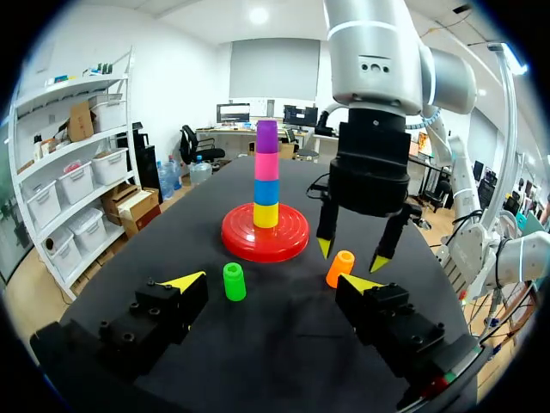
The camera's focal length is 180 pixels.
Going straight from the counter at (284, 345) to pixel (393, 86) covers eleven inches.
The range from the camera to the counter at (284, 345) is seven inches.
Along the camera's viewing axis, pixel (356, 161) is five inches out.
